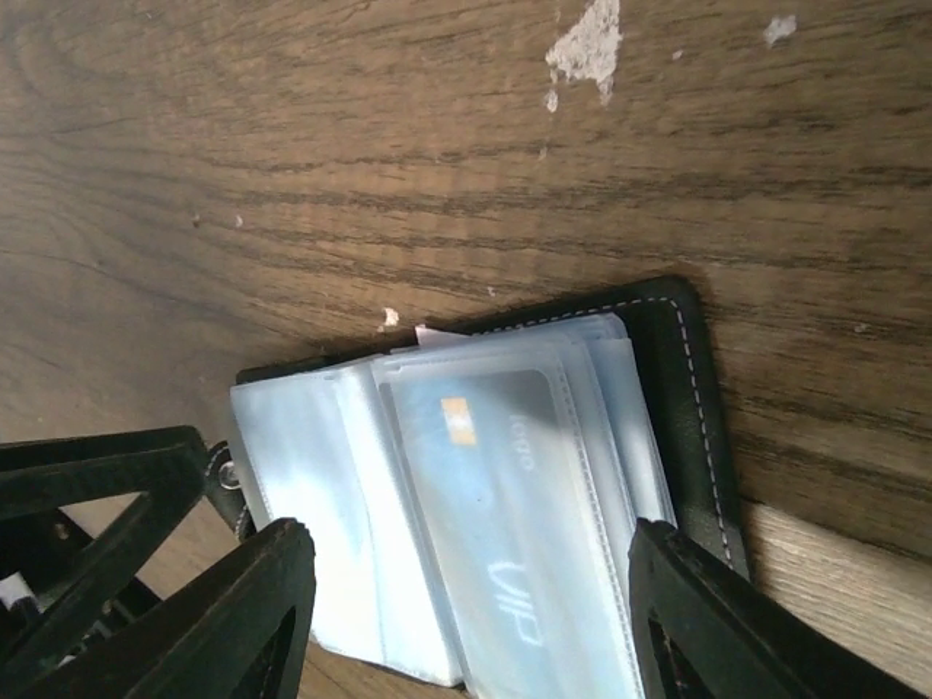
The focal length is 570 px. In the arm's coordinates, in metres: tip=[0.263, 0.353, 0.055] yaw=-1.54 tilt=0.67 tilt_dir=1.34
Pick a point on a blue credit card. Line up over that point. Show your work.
Blue credit card: at (508, 524)
Where the gripper would land: (545, 496)
Error right in the image ≈ -0.009 m
Error up in the image ≈ -0.011 m
Image right, in the arm's axes = (cos(yaw), sin(yaw)) = (cos(-1.54), sin(-1.54)) = (0.031, -1.000)
Image up, in the arm's axes = (-sin(yaw), cos(yaw)) = (1.000, 0.031)
Move = error right * image right + error up * image up = -0.009 * (0.031, -1.000) + (-0.011) * (1.000, 0.031) = (-0.011, 0.009) m
New position = tip + move = (0.263, 0.353) + (-0.011, 0.009) = (0.252, 0.362) m
Distance to move = sqrt((-0.011)^2 + 0.009^2) = 0.014 m
Lined up before moving (within 0.02 m)? 0.014 < 0.02, so yes
